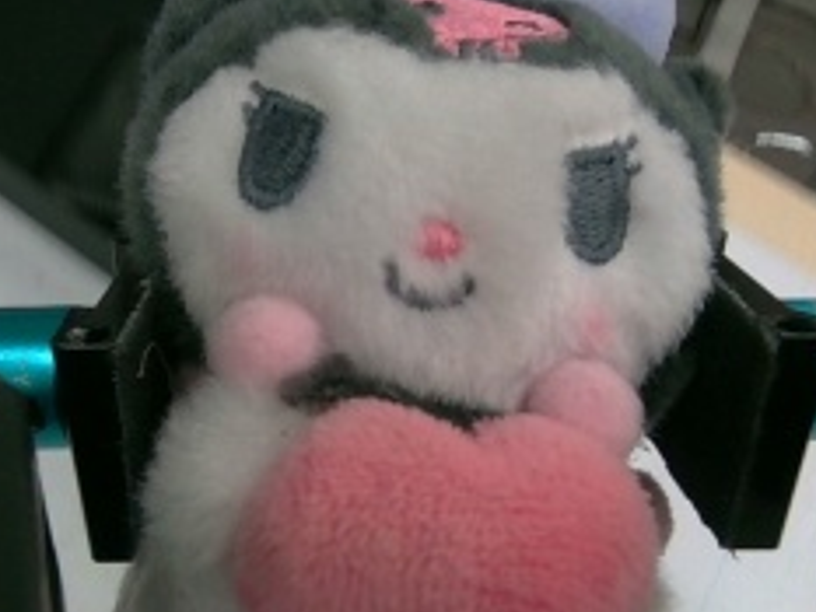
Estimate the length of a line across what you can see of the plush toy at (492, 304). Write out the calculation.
Actual span: about 6.1 cm
Opposite edges: (155, 304), (698, 304)
Span in the image = 698 - 155 = 543 px
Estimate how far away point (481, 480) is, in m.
0.062
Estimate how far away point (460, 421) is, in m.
0.077
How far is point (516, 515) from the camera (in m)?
0.060
